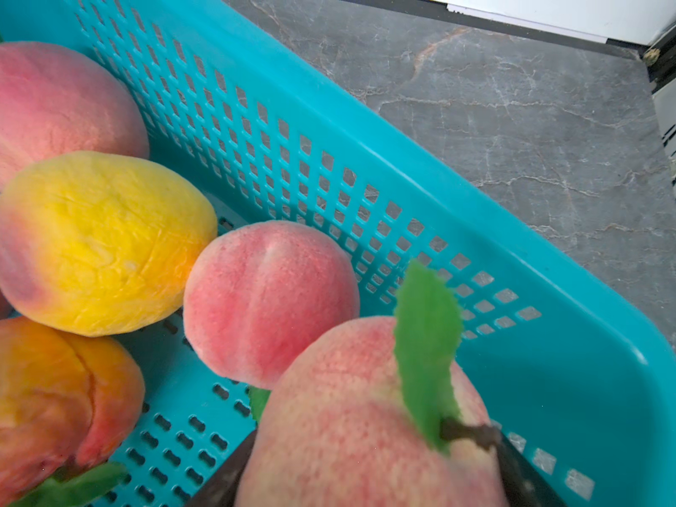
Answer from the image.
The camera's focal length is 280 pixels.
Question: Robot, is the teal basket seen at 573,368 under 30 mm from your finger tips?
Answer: No.

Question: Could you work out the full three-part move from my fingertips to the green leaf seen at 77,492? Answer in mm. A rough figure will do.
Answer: Go 125 mm to the left, 49 mm down and 0 mm forward.

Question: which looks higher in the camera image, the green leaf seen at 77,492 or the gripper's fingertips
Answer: The gripper's fingertips are higher in the camera image.

